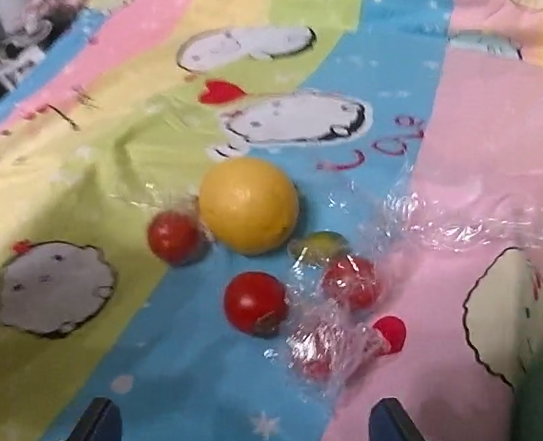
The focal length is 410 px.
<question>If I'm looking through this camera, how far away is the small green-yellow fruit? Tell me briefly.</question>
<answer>Around 22.5 cm.</answer>
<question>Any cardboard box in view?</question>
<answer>no</answer>
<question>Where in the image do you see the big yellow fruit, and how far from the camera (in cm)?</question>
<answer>248,205, 21.6 cm</answer>
